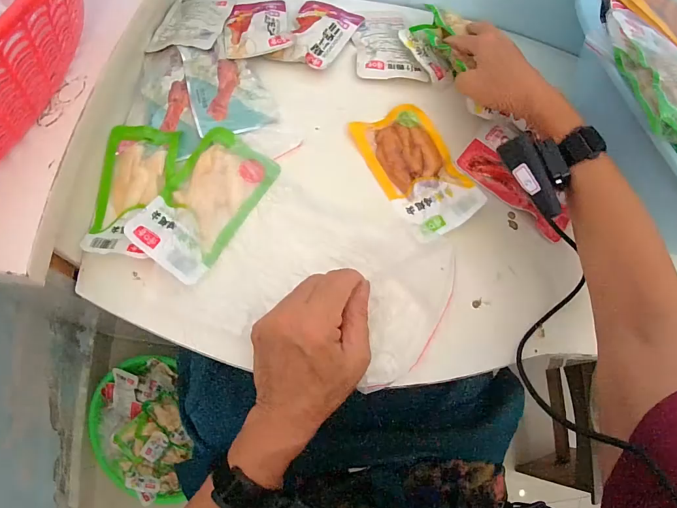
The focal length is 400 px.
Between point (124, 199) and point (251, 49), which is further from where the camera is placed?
point (251, 49)

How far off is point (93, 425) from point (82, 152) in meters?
0.724

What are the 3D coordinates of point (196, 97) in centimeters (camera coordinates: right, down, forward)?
(-13.9, -16.0, 36.4)

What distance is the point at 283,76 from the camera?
1.321 feet

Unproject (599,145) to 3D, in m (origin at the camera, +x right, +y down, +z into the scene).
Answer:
(0.212, -0.092, 0.269)

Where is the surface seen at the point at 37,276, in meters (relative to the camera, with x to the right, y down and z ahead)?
(-0.211, 0.011, 0.224)

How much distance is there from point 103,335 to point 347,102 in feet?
2.589

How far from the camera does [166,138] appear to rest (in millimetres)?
351

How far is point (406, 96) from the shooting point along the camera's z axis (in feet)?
1.334

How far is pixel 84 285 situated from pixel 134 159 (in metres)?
0.128

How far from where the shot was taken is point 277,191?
0.358 meters

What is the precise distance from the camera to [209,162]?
0.345m

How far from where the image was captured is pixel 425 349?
1.062 feet

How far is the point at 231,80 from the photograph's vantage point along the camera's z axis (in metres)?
0.374

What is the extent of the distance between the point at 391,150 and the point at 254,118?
13.6cm

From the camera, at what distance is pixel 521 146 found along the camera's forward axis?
29.1cm

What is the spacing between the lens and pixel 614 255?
0.248 metres

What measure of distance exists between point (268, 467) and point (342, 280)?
0.490ft

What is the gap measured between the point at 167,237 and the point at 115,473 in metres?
0.677
